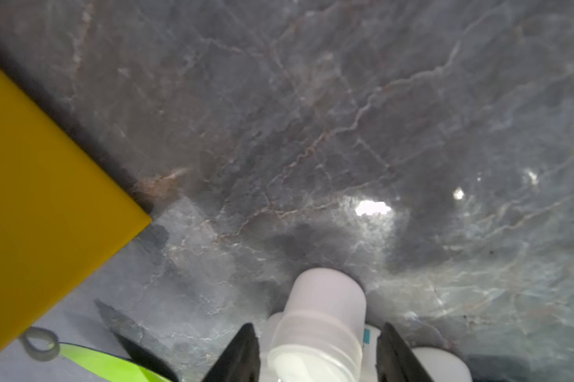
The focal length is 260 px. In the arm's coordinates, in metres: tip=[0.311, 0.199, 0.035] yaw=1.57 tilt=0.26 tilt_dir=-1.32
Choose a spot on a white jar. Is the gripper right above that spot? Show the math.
White jar: at (317, 347)
Going straight down, the gripper lands at: (315, 342)
Error right in the image ≈ 0.002 m
Error up in the image ≈ 0.006 m
Image right, in the arm's axes = (cos(yaw), sin(yaw)) = (cos(1.57), sin(1.57)) = (0.001, 1.000)
Image up, in the arm's axes = (-sin(yaw), cos(yaw)) = (-1.000, 0.001)
Move = error right * image right + error up * image up = 0.002 * (0.001, 1.000) + 0.006 * (-1.000, 0.001) = (-0.006, 0.002) m
Target = tip + move = (0.311, 0.199) + (-0.006, 0.002) = (0.305, 0.201) m
Length of the move = sqrt((-0.006)^2 + 0.002^2) = 0.006 m
Lined up (within 0.02 m)? 0.006 < 0.02, so yes
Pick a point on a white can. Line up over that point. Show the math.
White can: at (447, 370)
Going straight down, the gripper lands at: (315, 342)
Error right in the image ≈ 0.053 m
Error up in the image ≈ -0.025 m
Image right, in the arm's axes = (cos(yaw), sin(yaw)) = (cos(1.57), sin(1.57)) = (0.001, 1.000)
Image up, in the arm's axes = (-sin(yaw), cos(yaw)) = (-1.000, 0.001)
Move = error right * image right + error up * image up = 0.053 * (0.001, 1.000) + (-0.025) * (-1.000, 0.001) = (0.025, 0.053) m
Target = tip + move = (0.311, 0.199) + (0.025, 0.053) = (0.336, 0.252) m
Length of the move = sqrt(0.025^2 + 0.053^2) = 0.059 m
Lined up before the move (within 0.02 m)? 0.059 >= 0.02, so no
